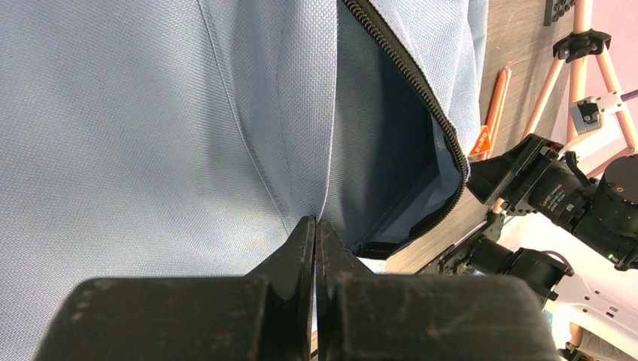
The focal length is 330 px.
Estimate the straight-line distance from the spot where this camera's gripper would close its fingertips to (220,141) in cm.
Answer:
8.2

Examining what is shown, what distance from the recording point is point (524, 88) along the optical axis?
51.6cm

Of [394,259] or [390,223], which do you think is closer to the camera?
[390,223]

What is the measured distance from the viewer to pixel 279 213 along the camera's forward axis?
0.763 ft

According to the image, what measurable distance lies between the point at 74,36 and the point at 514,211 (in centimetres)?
44.8

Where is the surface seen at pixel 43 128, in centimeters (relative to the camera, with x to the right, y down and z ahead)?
(-11.6, -2.2, 13.5)

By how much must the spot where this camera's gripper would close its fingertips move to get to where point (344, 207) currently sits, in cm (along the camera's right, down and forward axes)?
(2.2, 0.0, 8.8)

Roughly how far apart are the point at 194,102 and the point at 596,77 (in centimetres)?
59.8

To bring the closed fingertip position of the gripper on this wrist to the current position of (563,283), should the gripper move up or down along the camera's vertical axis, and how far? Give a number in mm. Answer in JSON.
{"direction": "down", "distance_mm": 137}

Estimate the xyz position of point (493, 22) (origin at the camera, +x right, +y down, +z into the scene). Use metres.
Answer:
(0.215, -0.197, 0.397)

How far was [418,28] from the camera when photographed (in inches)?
7.12

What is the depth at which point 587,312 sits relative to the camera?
1.487 ft

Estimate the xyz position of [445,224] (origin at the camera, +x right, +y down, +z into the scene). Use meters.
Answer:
(0.206, 0.070, 0.529)

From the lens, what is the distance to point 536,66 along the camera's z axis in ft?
1.677

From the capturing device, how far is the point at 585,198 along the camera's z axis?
34.3 cm

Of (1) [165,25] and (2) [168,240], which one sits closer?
(1) [165,25]

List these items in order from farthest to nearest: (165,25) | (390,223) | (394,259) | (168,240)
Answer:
1. (394,259)
2. (390,223)
3. (168,240)
4. (165,25)

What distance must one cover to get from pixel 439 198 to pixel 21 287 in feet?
0.731

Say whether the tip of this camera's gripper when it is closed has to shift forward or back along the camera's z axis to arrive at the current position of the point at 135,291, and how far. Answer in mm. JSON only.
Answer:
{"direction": "back", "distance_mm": 116}

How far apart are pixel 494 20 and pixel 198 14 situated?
1.259 feet

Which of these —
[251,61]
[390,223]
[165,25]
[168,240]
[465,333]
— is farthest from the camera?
[390,223]

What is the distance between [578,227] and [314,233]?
36.1 cm

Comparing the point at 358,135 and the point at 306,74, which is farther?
the point at 358,135

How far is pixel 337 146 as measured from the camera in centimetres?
23.1

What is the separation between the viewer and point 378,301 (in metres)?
0.033

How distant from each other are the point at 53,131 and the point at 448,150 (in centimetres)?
18.8

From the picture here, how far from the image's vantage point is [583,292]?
0.468 metres
